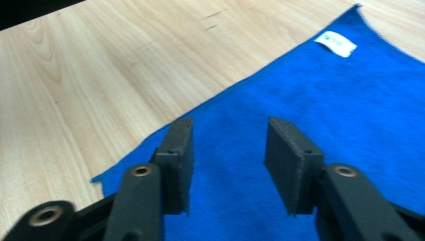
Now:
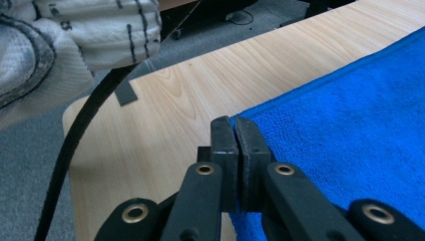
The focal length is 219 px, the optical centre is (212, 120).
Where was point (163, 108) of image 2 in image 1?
[21, 55]
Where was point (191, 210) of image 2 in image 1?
on the gripper
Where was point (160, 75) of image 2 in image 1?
[26, 27]
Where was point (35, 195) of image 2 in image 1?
out of view
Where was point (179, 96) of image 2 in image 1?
[40, 43]
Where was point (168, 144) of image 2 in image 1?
[18, 84]
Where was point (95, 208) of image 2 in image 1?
out of view
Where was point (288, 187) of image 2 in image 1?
on the gripper
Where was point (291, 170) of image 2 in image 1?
on the gripper
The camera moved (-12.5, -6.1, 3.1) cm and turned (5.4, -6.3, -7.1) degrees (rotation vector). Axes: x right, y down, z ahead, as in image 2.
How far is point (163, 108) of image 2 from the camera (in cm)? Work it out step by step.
Same point in image 1: (21, 55)
Lens distortion: small
Corrected for the turn = (21, 55) rotated by (-5.4, 6.3, 7.1) degrees = (71, 62)
Disparity in x = 71 - 163 = -92 px
Pixels from centre = 71 - 212 = -141 px
Depth = (focal length * move right - pixels from centre * move ahead) / disparity = (219 * (-12.5) - (-141) * 3.1) / (-92) = (-2737.5 - (-437.1)) / (-92) = -2300.4 / (-92) = 25.0 cm
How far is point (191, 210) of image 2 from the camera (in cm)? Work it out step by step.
Same point in image 1: it moves with the camera, so can't triangulate
Estimated depth ~ 5.3 cm
